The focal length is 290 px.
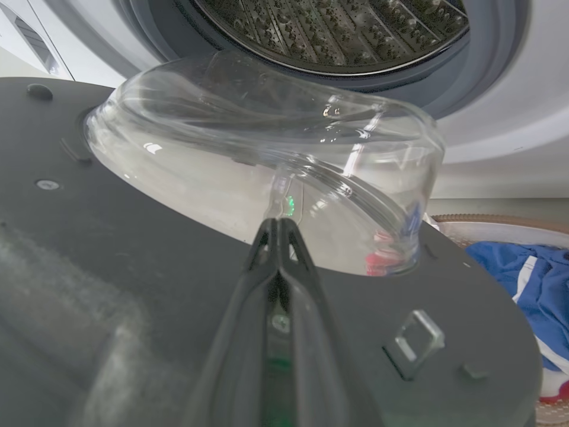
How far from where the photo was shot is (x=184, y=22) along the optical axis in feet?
1.079

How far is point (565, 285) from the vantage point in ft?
1.237

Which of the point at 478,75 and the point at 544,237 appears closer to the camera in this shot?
the point at 478,75

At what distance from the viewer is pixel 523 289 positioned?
0.413 metres

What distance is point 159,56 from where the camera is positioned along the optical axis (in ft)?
1.046

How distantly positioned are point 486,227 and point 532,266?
8.0 cm

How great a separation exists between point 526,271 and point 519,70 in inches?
12.82

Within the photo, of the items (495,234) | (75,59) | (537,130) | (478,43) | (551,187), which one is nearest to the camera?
(478,43)

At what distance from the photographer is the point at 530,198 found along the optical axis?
1.429ft

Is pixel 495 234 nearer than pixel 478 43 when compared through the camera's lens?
No

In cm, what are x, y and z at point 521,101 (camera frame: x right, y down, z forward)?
(20.6, -9.7, 25.3)

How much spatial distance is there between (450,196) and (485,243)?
9.5 cm

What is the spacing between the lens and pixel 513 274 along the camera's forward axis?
438 mm

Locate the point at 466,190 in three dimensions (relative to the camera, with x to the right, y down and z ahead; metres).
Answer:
(0.287, -0.036, 0.467)

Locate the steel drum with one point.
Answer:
[336, 29]

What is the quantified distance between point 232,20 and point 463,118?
0.343 m

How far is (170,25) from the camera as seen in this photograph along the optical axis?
30.7 centimetres

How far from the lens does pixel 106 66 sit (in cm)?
34.2
